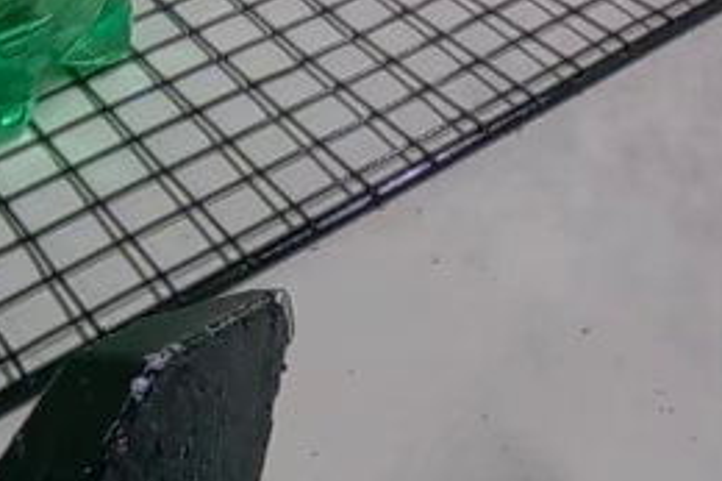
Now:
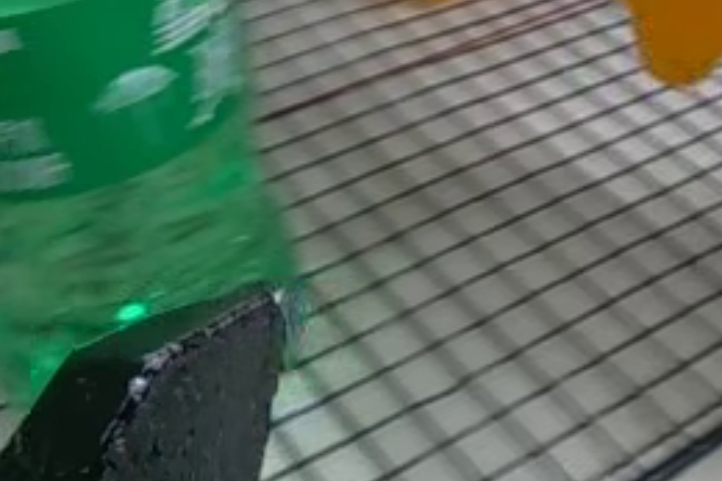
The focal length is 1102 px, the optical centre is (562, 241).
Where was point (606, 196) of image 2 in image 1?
out of view
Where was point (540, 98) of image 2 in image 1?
out of view
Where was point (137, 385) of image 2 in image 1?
on the gripper
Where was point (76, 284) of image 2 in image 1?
out of view
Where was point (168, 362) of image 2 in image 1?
on the gripper
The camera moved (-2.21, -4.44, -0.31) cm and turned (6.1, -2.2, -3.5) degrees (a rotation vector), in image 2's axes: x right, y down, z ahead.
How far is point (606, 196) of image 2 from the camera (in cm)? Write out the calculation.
Same point in image 1: out of view, so can't triangulate
Estimated depth ≈ 27.7 cm
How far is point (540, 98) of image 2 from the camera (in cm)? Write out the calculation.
Same point in image 1: out of view, so can't triangulate
Estimated depth ≈ 31.1 cm
